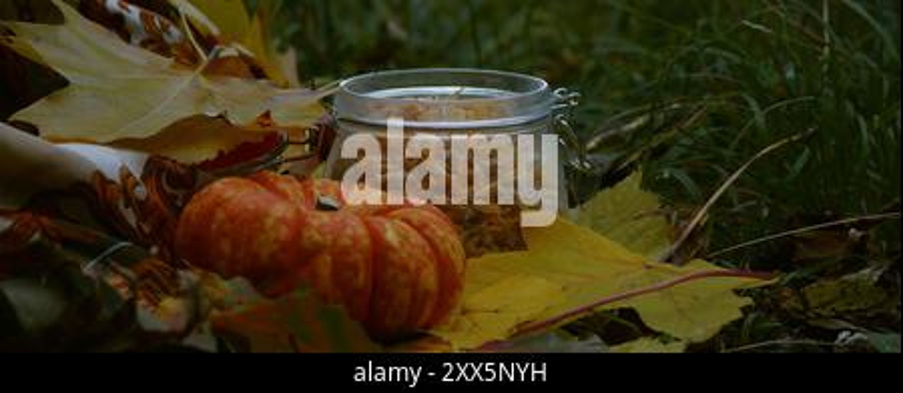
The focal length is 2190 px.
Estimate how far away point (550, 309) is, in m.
0.901
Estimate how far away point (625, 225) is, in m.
1.031
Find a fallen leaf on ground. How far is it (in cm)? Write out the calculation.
Position in the image: (582, 283)
Edges: (466, 291), (759, 283)
Apparent span = √((759 - 466)² + (291 - 283)²) = 293 px
Actual span ≈ 12.3 cm
Depth = focal length · actual span / apparent span = 2190 · 12.3 / 293 = 91.9 cm
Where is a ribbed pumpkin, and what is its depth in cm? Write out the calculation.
Position in the image: (328, 249)
Edges: (183, 213), (462, 283)
Apparent span = √((462 - 183)² + (283 - 213)²) = 288 px
Actual span ≈ 11.7 cm
Depth = focal length · actual span / apparent span = 2190 · 11.7 / 288 = 89.0 cm
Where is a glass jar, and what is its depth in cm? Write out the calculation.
Position in the image: (456, 121)
Edges: (334, 111), (568, 133)
Apparent span = √((568 - 334)² + (133 - 111)²) = 235 px
Actual span ≈ 10.5 cm
Depth = focal length · actual span / apparent span = 2190 · 10.5 / 235 = 97.9 cm
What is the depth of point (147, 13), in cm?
104.3
